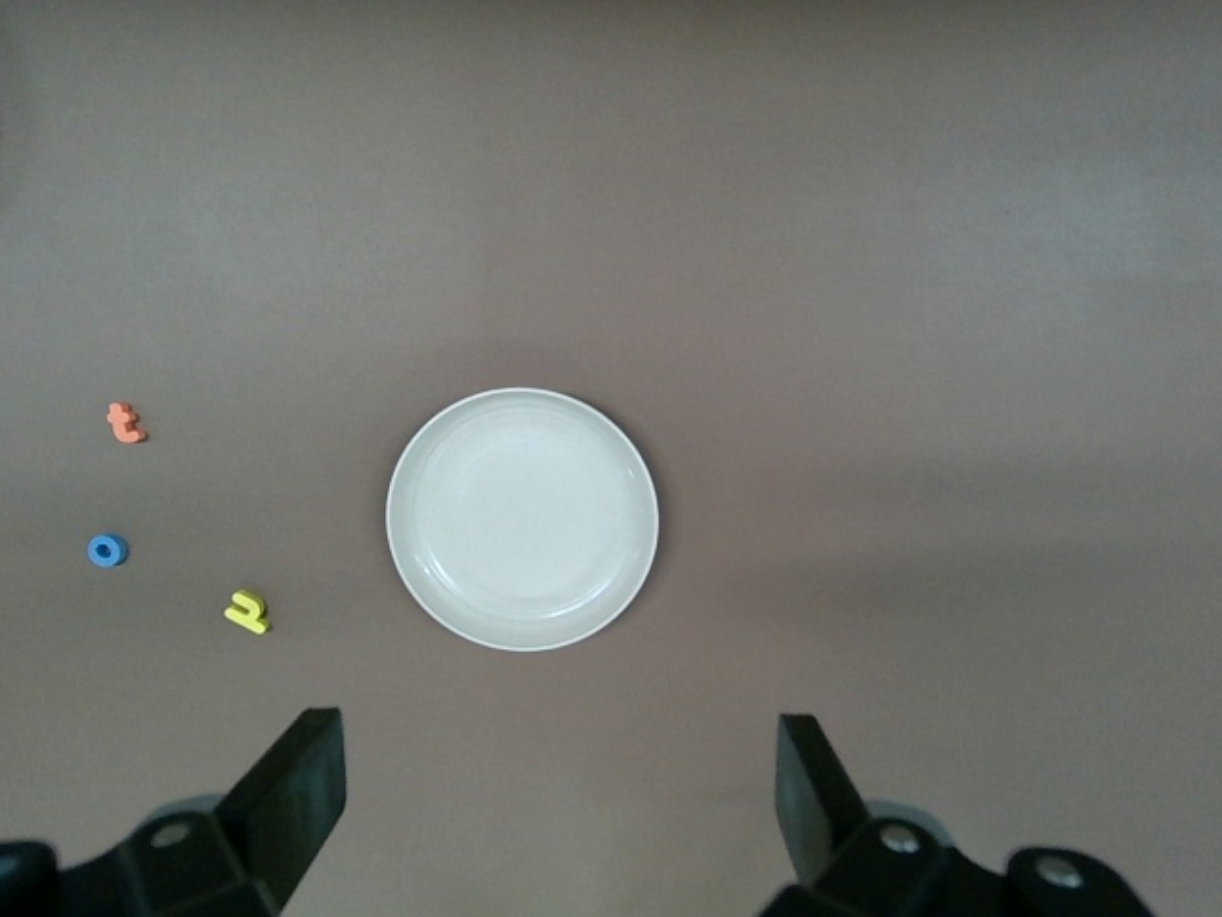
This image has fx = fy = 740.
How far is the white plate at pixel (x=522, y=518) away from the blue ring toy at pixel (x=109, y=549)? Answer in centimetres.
32.2
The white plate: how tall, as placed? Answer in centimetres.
1.8
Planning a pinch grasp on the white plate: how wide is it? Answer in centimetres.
19.9
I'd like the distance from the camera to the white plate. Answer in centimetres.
55.8
